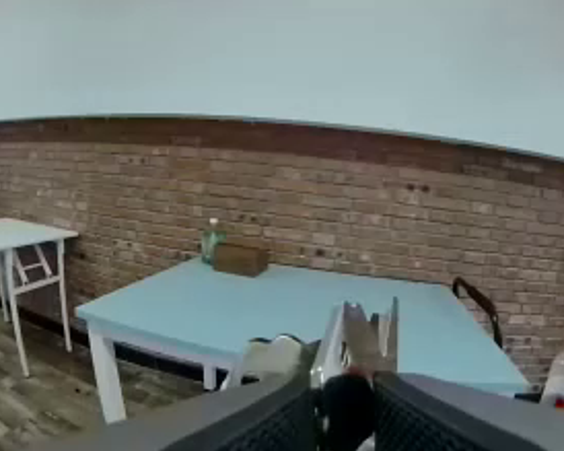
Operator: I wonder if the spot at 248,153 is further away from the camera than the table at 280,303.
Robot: yes
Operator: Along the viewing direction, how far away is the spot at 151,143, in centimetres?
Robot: Estimated at 160.1 cm.
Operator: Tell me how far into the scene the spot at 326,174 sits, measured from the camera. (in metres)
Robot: Roughly 1.390 m.
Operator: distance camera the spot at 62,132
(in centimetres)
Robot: Approximately 176.8 cm.
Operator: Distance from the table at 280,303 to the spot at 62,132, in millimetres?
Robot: Somewhere around 1777 mm.
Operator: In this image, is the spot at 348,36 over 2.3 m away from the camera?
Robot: no
